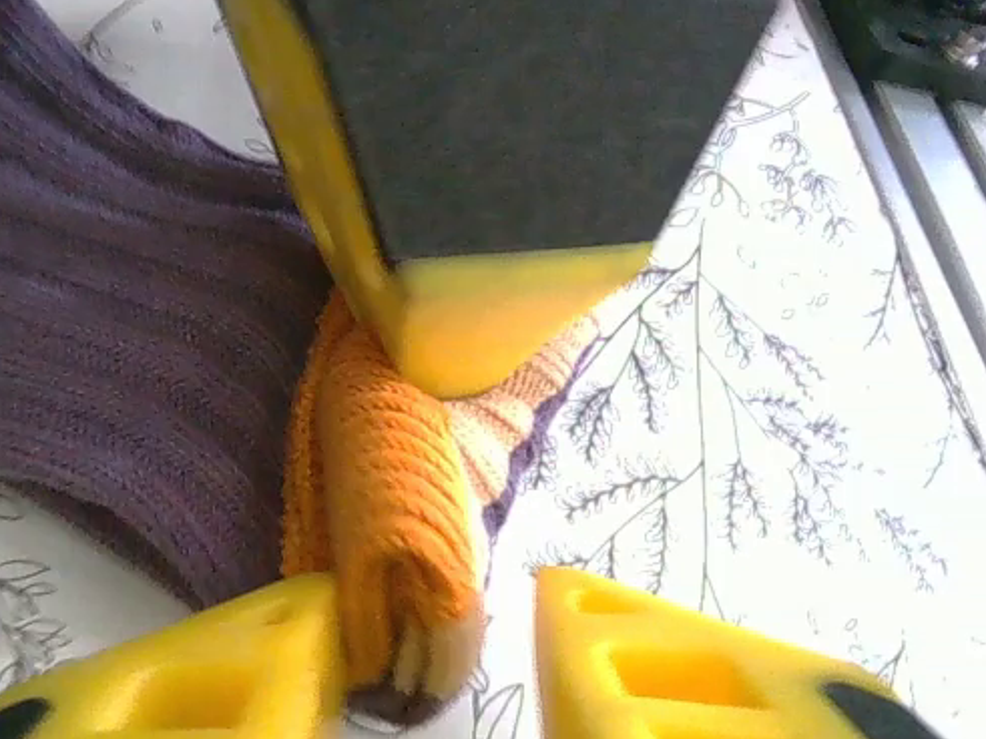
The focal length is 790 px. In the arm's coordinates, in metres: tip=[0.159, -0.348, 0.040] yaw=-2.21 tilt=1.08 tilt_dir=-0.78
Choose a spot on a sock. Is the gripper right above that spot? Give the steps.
Sock: pixel (39, 290)
Going straight down, the gripper lands at: (433, 609)
Gap right in the image ≈ -0.059 m
Gap up in the image ≈ 0.049 m
Image right, in the arm's axes = (cos(yaw), sin(yaw)) = (cos(-2.21), sin(-2.21)) = (-0.597, -0.803)
Image up, in the arm's axes = (-sin(yaw), cos(yaw)) = (0.803, -0.597)
Move = gap right × image right + gap up × image up = -0.059 × (-0.597, -0.803) + 0.049 × (0.803, -0.597) = (0.075, 0.018) m
Target = tip + move = (0.159, -0.348) + (0.075, 0.018) = (0.234, -0.330) m
Distance to move = √(0.075² + 0.018²) = 0.077 m
Lined up (within 0.02 m)? 0.077 ≥ 0.02, so no
